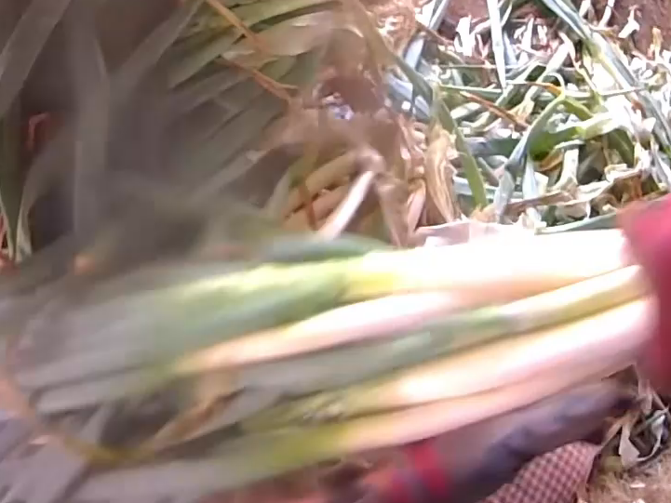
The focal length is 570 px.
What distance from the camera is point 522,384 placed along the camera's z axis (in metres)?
0.312

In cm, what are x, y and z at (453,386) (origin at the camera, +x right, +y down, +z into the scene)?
(7.0, 8.1, 32.8)

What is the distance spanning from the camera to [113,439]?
40.1 cm

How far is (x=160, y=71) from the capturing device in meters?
0.526

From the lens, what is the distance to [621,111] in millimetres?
1052

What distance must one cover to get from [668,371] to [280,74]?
1.730 feet

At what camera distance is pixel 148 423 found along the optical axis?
0.396 m

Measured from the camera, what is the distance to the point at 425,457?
12.46 inches

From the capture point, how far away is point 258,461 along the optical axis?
1.185ft

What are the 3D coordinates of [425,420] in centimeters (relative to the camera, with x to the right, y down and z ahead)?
(5.6, 10.5, 33.8)

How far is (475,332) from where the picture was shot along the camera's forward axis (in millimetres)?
307

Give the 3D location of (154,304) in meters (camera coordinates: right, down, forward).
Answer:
(-0.120, 0.038, 0.372)

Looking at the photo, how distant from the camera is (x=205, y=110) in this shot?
578 mm
